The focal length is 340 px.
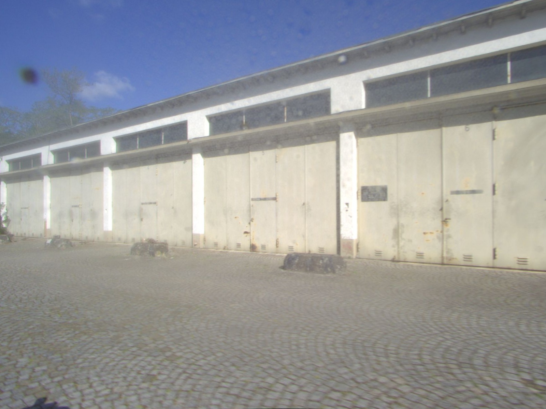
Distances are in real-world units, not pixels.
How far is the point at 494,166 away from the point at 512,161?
0.35 meters

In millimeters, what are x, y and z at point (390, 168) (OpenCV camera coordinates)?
(3144, -923, 8901)

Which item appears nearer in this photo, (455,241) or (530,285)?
(530,285)

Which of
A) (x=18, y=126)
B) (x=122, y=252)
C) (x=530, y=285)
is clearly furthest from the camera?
(x=18, y=126)

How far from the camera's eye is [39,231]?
66.6 ft

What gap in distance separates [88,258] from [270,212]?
5951mm

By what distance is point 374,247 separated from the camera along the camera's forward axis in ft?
29.8

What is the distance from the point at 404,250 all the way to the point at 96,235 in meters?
14.7

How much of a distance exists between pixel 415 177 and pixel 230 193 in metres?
6.25

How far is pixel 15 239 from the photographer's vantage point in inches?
708

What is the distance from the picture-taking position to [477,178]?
25.6 ft

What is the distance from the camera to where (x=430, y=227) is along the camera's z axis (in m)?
8.32

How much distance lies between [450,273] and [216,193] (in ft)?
26.5

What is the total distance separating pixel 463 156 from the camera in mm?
7937

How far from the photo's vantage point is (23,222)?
70.5 feet

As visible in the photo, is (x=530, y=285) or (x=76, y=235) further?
(x=76, y=235)

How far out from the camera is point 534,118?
7.22 meters

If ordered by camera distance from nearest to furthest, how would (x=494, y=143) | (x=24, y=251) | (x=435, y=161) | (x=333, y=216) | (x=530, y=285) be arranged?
(x=530, y=285) → (x=494, y=143) → (x=435, y=161) → (x=333, y=216) → (x=24, y=251)

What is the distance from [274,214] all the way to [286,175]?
1319 mm

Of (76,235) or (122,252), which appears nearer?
(122,252)

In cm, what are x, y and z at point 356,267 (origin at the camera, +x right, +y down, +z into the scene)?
(210, 151, 832)

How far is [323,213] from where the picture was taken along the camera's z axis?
9.98m

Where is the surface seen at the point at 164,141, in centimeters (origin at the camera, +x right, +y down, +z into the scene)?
(-454, -252, 1419)
